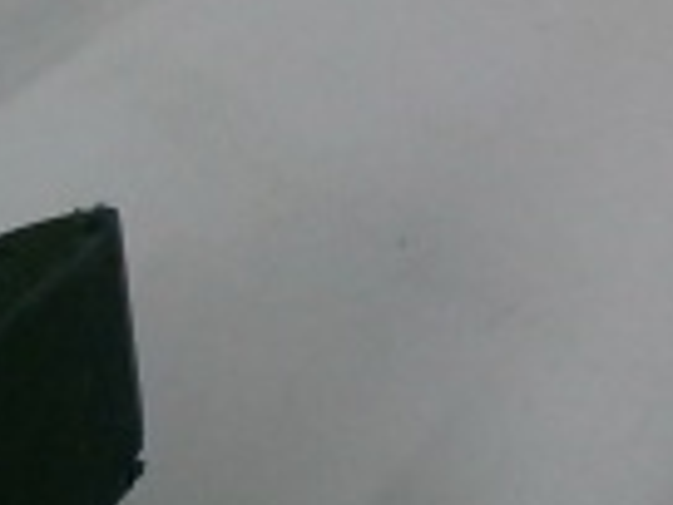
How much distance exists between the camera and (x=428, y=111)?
172 mm

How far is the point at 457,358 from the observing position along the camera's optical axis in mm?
148

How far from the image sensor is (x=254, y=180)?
6.51 inches

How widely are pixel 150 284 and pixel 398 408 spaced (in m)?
0.04

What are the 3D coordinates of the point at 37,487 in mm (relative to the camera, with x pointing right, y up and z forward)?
(-20, -16, 80)

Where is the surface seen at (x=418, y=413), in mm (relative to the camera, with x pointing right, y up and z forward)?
(11, -21, 144)

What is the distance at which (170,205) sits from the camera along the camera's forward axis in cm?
16.3

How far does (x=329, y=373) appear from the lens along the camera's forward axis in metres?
0.15

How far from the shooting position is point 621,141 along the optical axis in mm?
169

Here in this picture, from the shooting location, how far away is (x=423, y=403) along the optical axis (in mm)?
145

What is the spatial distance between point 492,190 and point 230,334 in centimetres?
4.5

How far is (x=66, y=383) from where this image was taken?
0.267ft

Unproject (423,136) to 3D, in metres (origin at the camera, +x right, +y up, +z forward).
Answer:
(0.014, 0.018, 0.170)

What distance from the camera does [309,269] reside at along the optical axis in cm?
15.6

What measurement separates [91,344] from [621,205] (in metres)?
0.10
